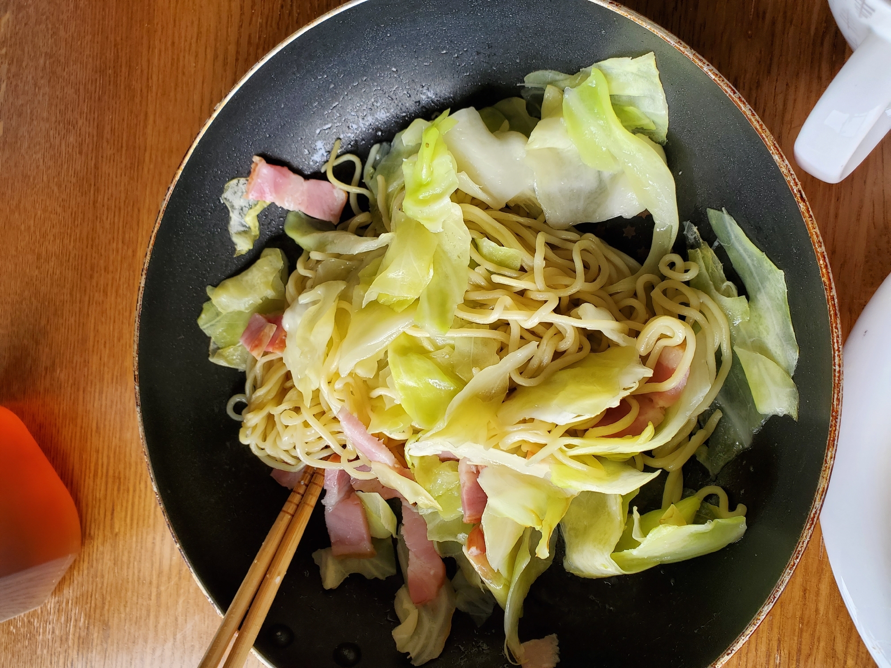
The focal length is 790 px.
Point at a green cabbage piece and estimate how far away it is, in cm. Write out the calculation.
Pixel: (748, 341)
Edges: (723, 211), (750, 446)
Apparent size = sqrt((750 - 723)^2 + (446 - 211)^2) = 237 px
Physical size ≈ 8.3 cm
Depth = focal length * physical size / apparent size = 790 * 8.3 / 237 = 27.7 cm
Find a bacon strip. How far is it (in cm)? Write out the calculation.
Pixel: (420, 557)
Edges: (410, 503), (429, 601)
Apparent size = sqrt((429 - 410)^2 + (601 - 503)^2) = 100 px
Physical size ≈ 4.0 cm
Depth = focal length * physical size / apparent size = 790 * 4.0 / 100 = 31.6 cm
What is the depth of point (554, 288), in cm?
29.7
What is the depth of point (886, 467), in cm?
28.2
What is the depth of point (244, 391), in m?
0.335
